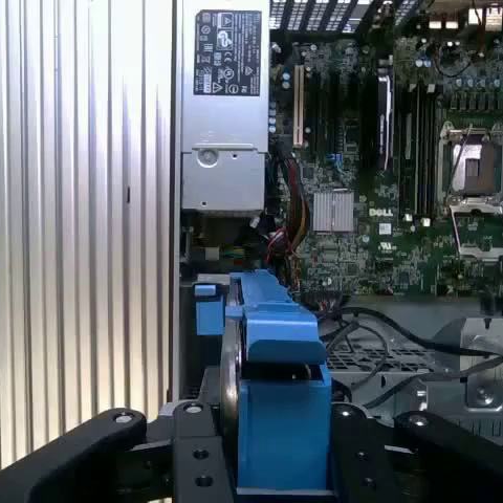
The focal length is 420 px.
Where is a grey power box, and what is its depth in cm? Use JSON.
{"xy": [226, 31], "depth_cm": 31.2}
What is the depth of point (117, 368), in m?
0.486
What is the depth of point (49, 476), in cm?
8.4
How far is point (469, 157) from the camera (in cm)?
45.6
